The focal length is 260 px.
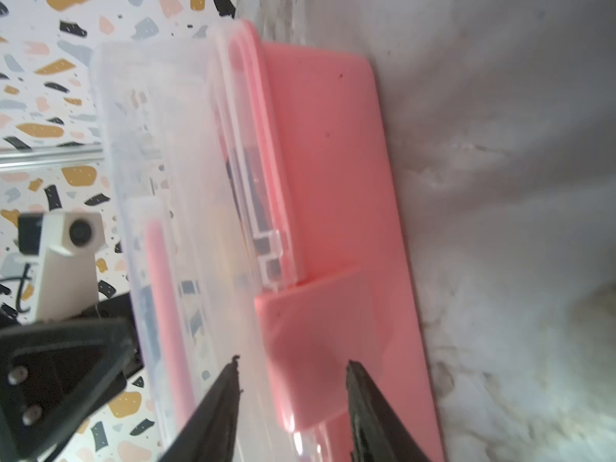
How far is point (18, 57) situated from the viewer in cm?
33.7

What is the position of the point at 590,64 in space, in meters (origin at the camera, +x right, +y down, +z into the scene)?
(0.076, -0.042, 0.075)

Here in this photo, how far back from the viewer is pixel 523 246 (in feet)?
0.316

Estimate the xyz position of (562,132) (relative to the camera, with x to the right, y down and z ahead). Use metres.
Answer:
(0.076, -0.028, 0.082)

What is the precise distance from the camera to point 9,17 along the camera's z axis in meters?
0.291

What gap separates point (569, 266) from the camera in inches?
3.40

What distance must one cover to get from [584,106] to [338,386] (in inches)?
4.57

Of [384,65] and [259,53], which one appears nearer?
[259,53]

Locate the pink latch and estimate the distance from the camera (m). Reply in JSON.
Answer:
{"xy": [313, 339], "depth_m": 0.102}

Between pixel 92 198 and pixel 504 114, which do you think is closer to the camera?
pixel 504 114

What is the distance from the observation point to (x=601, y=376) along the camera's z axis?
0.085m

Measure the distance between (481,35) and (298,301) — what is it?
112 millimetres

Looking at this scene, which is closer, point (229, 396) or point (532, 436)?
point (229, 396)

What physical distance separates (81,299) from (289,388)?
18.8 cm

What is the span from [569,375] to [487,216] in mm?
55

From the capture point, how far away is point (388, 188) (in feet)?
0.451

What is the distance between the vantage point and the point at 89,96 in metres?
0.437

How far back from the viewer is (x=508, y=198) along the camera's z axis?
0.321 feet
